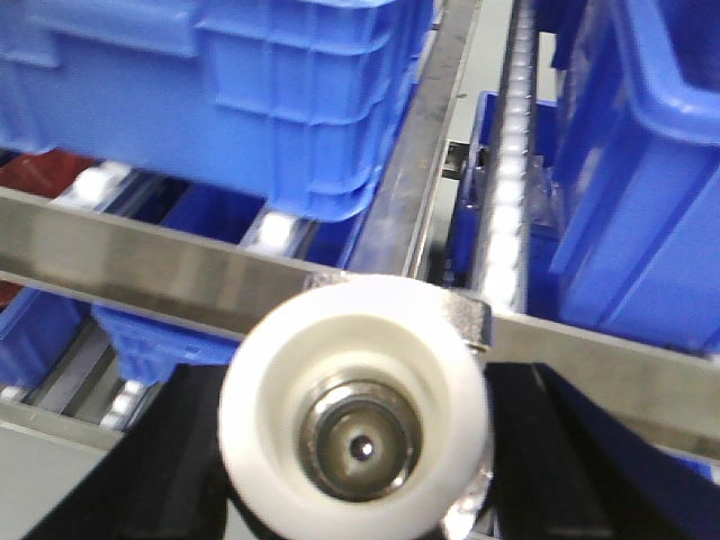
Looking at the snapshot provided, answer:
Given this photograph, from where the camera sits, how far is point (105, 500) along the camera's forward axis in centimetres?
7.3

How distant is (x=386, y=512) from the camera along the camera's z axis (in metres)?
0.08

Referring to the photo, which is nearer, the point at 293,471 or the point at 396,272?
the point at 293,471

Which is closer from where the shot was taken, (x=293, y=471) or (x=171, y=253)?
(x=293, y=471)

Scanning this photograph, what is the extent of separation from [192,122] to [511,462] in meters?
0.35

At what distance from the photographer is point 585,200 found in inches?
13.07

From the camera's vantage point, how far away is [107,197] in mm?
432

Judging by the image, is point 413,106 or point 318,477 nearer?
point 318,477

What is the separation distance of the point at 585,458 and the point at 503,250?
31.4 centimetres

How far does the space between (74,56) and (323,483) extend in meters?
0.36

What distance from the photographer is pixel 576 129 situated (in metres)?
0.42

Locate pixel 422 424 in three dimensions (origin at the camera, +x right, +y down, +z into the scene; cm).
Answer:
(1.0, 2.9, 9.4)

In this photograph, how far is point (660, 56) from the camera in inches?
10.19

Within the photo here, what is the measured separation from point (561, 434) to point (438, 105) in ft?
1.51

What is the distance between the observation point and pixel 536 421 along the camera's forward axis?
92mm

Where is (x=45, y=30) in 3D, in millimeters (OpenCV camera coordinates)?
(-191, -135, 346)

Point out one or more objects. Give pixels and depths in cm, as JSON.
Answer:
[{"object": "white-rimmed fitting", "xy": [270, 372], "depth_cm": 9.2}]

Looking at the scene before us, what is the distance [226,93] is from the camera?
1.181ft
